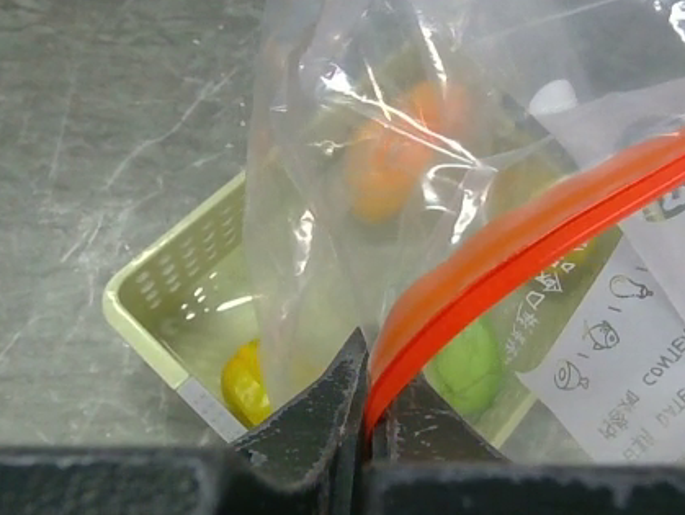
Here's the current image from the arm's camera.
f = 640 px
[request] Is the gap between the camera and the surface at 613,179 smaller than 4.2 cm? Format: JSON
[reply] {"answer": false}
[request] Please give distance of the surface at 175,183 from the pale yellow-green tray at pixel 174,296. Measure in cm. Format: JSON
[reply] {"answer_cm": 8.4}
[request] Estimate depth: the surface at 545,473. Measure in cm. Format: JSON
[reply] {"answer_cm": 3.3}
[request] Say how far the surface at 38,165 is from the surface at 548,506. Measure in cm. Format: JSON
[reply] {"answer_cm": 46.3}
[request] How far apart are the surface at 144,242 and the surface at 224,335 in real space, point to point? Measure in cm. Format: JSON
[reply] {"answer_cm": 8.2}
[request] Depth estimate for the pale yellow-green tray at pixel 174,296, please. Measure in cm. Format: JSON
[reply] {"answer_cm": 41.1}
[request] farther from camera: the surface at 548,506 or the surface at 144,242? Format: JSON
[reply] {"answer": "surface at 144,242"}
